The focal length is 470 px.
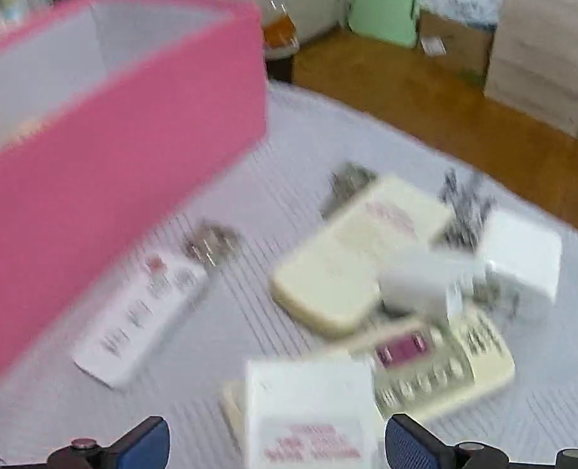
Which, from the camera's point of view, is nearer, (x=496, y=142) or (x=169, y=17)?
(x=169, y=17)

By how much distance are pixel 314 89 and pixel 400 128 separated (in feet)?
1.38

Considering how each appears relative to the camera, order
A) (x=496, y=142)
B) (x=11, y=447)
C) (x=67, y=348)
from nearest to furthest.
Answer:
(x=11, y=447)
(x=67, y=348)
(x=496, y=142)

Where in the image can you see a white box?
[311, 449]

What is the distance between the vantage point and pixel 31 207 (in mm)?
207

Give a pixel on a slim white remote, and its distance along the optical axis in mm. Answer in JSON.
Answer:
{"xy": [139, 315], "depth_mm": 259}

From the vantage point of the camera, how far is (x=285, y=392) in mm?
186

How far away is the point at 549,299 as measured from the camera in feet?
0.78

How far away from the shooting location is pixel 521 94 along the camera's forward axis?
70.76 inches

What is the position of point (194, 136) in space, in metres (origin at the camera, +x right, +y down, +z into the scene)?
(-0.059, -0.064, 0.294)

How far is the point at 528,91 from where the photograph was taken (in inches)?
69.57

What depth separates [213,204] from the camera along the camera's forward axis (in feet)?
1.06

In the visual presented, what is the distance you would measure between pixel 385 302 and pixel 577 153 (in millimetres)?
1823

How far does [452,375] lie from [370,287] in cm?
6.5

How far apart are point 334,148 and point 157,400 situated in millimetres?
231

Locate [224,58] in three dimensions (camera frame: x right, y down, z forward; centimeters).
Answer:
(-4.0, -11.3, 28.5)

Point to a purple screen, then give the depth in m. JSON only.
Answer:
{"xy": [402, 351], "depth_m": 0.229}

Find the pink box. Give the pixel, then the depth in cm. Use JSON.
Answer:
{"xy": [60, 232], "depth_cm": 23.0}

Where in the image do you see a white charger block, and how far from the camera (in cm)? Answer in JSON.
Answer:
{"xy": [521, 253], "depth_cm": 25.8}

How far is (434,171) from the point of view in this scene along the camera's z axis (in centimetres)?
35.3

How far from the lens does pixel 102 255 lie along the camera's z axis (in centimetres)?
26.6

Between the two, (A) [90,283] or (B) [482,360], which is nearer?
(B) [482,360]

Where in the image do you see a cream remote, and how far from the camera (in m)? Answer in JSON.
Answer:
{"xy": [359, 253], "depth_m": 0.269}
